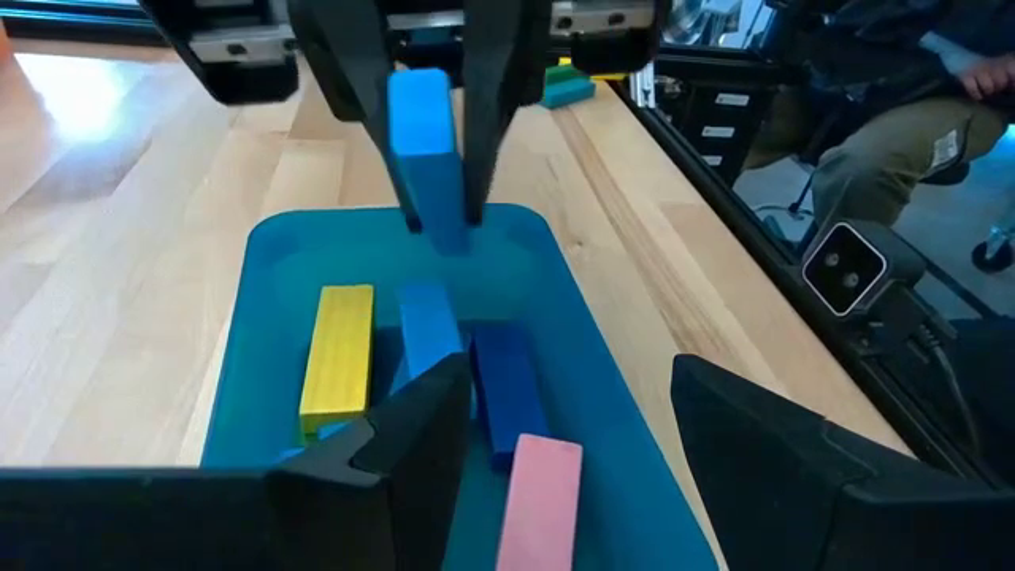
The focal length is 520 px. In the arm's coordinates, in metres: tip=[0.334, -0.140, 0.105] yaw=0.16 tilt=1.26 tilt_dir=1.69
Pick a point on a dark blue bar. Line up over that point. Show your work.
Dark blue bar: at (506, 389)
Spot straight below the gripper: (513, 555)
Gap right in the picture ~ -0.002 m
Gap up in the picture ~ 0.076 m
Picture right, in the arm's axes = (cos(yaw), sin(yaw)) = (cos(0.16), sin(0.16)) = (0.987, 0.159)
Picture up, in the arm's axes = (-sin(yaw), cos(yaw)) = (-0.159, 0.987)
Move = gap right * picture right + gap up * picture up = -0.002 * (0.987, 0.159) + 0.076 * (-0.159, 0.987) = (-0.014, 0.075) m
Target = tip + move = (0.334, -0.140) + (-0.014, 0.075) = (0.320, -0.065) m
Distance to move = sqrt((-0.014)**2 + 0.075**2) = 0.076 m
Already lined up (within 0.02 m)? 0.076 >= 0.02, so no
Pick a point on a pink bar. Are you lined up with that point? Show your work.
Pink bar: at (536, 495)
Spot straight below the gripper: (513, 555)
Gap right in the picture ~ 0.007 m
Gap up in the picture ~ 0.019 m
Picture right, in the arm's axes = (cos(yaw), sin(yaw)) = (cos(0.16), sin(0.16)) = (0.987, 0.159)
Picture up, in the arm's axes = (-sin(yaw), cos(yaw)) = (-0.159, 0.987)
Move = gap right * picture right + gap up * picture up = 0.007 * (0.987, 0.159) + 0.019 * (-0.159, 0.987) = (0.004, 0.020) m
Target = tip + move = (0.334, -0.140) + (0.004, 0.020) = (0.338, -0.120) m
Distance to move = sqrt(0.004**2 + 0.020**2) = 0.02040 m
Lined up (within 0.02 m)? 0.02040 >= 0.02, so no
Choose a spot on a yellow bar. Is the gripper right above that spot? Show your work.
Yellow bar: at (338, 352)
Spot straight below the gripper: (513, 555)
Gap right in the picture ~ -0.070 m
Gap up in the picture ~ 0.067 m
Picture right, in the arm's axes = (cos(yaw), sin(yaw)) = (cos(0.16), sin(0.16)) = (0.987, 0.159)
Picture up, in the arm's axes = (-sin(yaw), cos(yaw)) = (-0.159, 0.987)
Move = gap right * picture right + gap up * picture up = -0.070 * (0.987, 0.159) + 0.067 * (-0.159, 0.987) = (-0.080, 0.055) m
Target = tip + move = (0.334, -0.140) + (-0.080, 0.055) = (0.254, -0.085) m
Distance to move = sqrt((-0.080)**2 + 0.055**2) = 0.097 m
Lined up (within 0.02 m)? 0.097 >= 0.02, so no
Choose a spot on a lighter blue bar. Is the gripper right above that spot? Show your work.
Lighter blue bar: at (424, 330)
Spot straight below the gripper: (513, 555)
Gap right in the picture ~ -0.039 m
Gap up in the picture ~ 0.082 m
Picture right, in the arm's axes = (cos(yaw), sin(yaw)) = (cos(0.16), sin(0.16)) = (0.987, 0.159)
Picture up, in the arm's axes = (-sin(yaw), cos(yaw)) = (-0.159, 0.987)
Move = gap right * picture right + gap up * picture up = -0.039 * (0.987, 0.159) + 0.082 * (-0.159, 0.987) = (-0.052, 0.075) m
Target = tip + move = (0.334, -0.140) + (-0.052, 0.075) = (0.282, -0.065) m
Distance to move = sqrt((-0.052)**2 + 0.075**2) = 0.091 m
Lined up (within 0.02 m)? 0.091 >= 0.02, so no
